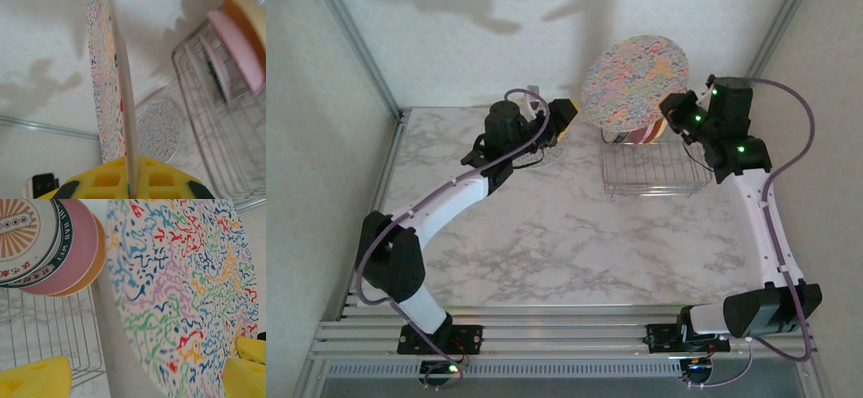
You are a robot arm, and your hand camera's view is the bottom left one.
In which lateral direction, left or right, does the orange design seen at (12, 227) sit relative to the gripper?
left

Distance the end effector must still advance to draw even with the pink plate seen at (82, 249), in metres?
roughly 0.293 metres

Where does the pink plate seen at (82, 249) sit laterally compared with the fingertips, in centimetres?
11.3 centimetres to the left

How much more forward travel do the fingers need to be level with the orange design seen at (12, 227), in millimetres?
roughly 269 millimetres

